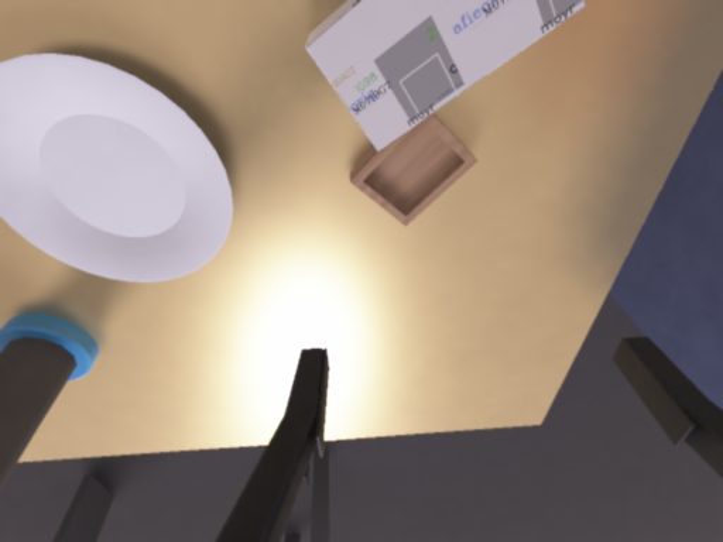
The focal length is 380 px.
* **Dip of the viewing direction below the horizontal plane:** 51 degrees
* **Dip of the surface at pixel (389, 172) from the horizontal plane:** 0 degrees
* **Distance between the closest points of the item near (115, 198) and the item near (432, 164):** 4 inches
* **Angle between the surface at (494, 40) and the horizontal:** 0 degrees
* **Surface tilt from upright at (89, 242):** 69 degrees
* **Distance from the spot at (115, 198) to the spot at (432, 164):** 10 inches
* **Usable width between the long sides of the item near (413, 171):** 2 inches
